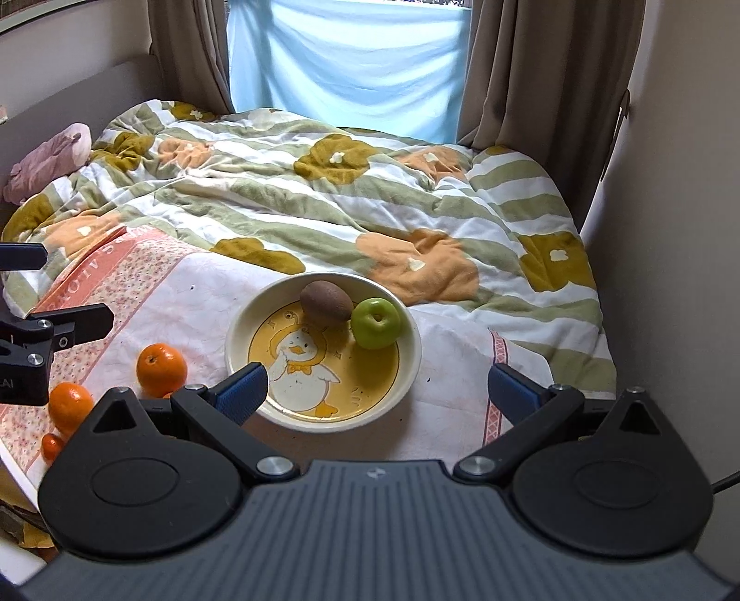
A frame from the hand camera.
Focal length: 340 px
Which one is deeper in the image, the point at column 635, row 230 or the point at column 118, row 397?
point at column 635, row 230

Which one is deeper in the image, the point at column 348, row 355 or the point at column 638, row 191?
point at column 638, row 191

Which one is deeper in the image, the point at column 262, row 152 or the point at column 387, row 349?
point at column 262, row 152

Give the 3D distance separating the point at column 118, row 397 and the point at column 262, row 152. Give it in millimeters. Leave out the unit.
1151

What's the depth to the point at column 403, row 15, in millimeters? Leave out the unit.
1105

